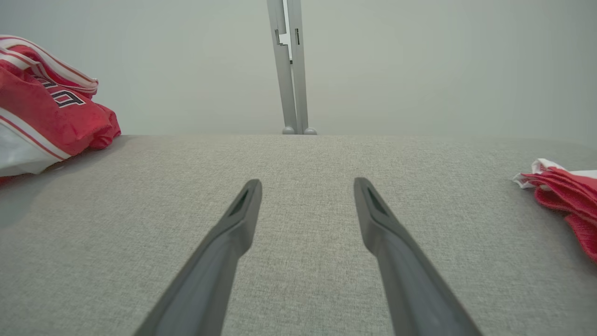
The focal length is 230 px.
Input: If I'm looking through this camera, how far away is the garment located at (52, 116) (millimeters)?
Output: 316 mm.
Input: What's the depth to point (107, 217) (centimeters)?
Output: 24.6 cm.
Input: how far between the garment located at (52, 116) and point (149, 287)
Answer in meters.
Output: 0.324 m.
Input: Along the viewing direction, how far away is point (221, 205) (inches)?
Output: 9.6 in.
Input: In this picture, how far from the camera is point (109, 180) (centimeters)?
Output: 30.7 cm.
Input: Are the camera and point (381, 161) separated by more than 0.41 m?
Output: No.
